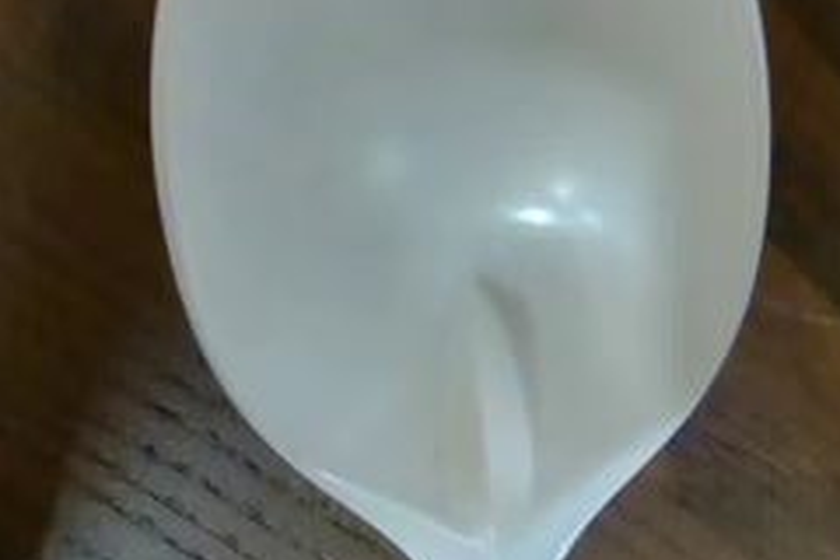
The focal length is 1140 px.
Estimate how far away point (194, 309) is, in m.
0.078
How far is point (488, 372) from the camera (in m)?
0.083
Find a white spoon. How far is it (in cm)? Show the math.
Pixel: (460, 68)
Edge pixels: (166, 220), (761, 220)
Size in the image = 761 − 166 = 595 px
Real size ≈ 4.1 cm
Depth = focal length × real size ÷ size in the image = 1140 × 4.1 ÷ 595 = 7.9 cm
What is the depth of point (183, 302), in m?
0.085
